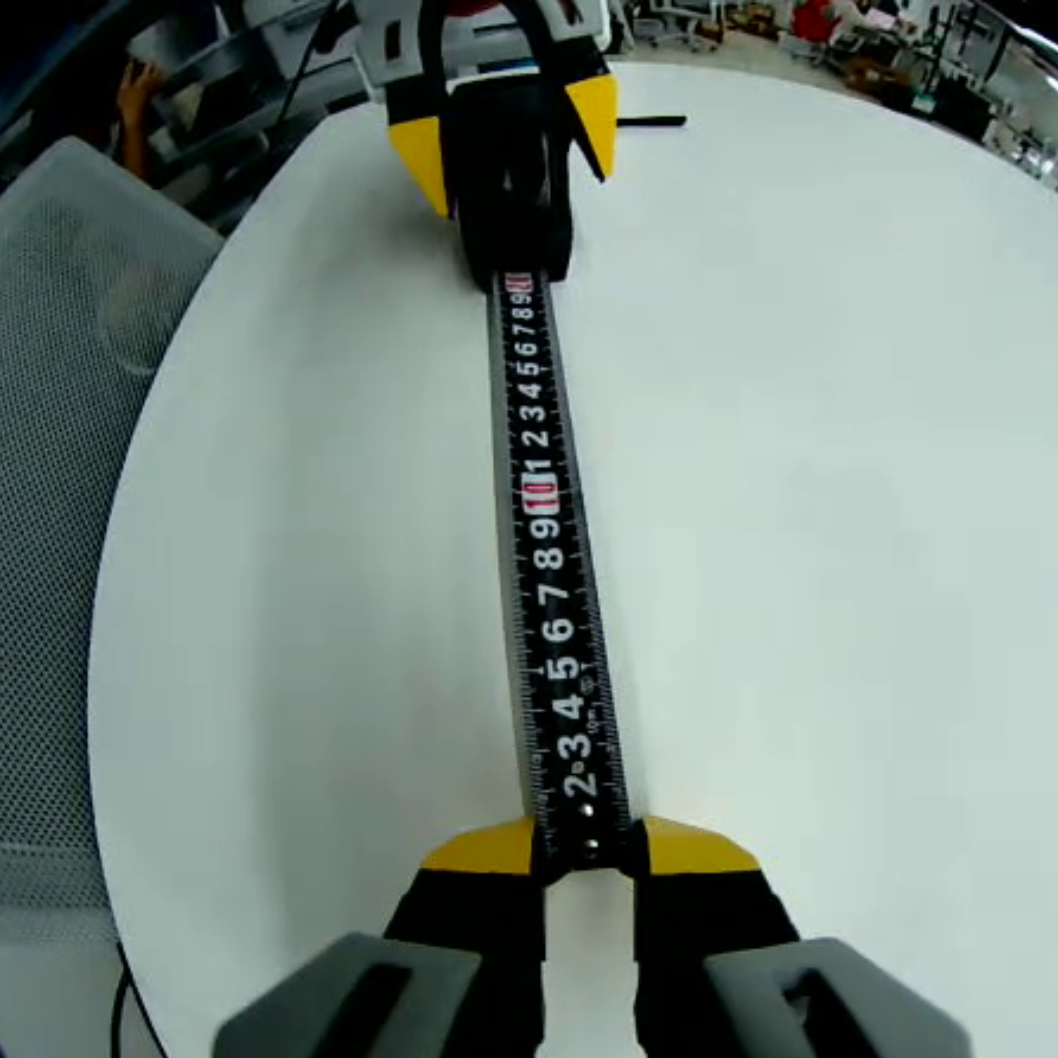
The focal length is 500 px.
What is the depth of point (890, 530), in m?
0.150
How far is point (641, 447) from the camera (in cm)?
15.7
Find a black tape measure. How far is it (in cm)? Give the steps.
Position in the image: (565, 700)
Opposite edges: (506, 579), (591, 568)
Size in pixels = √((591 − 506)² + (579 − 568)²) = 86 px
Real size ≈ 2.3 cm
Depth = focal length × real size ÷ size in pixels = 500 × 2.3 ÷ 86 = 13.4 cm
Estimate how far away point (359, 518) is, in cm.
15.1
